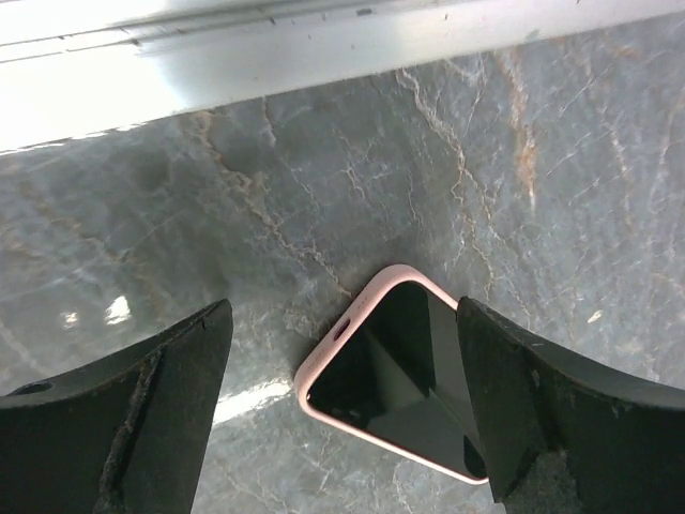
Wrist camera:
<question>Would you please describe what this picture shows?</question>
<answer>Two dark gripper fingers are positioned around a pink-edged device with a dark, glossy face, on a grey veined surface with a shiny metallic strip along the top.</answer>
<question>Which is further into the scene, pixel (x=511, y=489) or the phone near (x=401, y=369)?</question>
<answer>That's the phone near (x=401, y=369).</answer>
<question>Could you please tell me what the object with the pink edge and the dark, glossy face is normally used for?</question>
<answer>It looks like a phone, which is normally used for calls, messages and apps.</answer>
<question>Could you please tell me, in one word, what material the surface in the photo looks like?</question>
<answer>Marble</answer>
